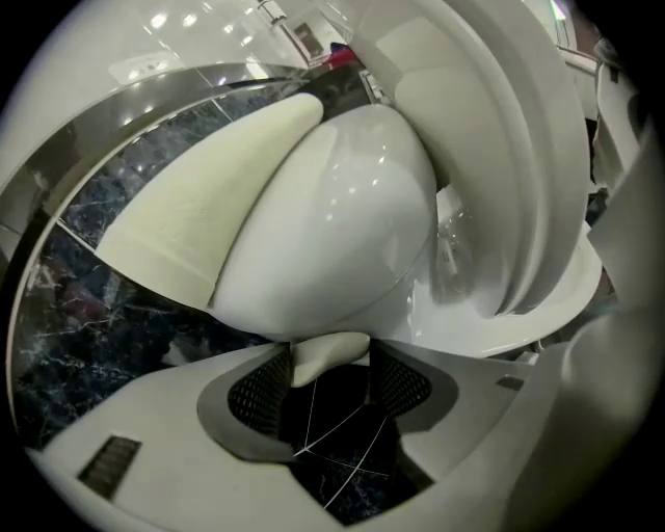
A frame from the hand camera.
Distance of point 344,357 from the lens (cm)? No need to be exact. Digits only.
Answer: 8
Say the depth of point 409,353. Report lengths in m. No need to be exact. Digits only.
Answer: 0.07
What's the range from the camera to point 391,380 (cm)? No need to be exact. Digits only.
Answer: 7
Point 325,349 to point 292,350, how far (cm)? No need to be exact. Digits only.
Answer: 2
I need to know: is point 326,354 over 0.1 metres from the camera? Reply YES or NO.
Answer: NO
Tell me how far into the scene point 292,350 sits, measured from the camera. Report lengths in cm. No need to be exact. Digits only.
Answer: 9
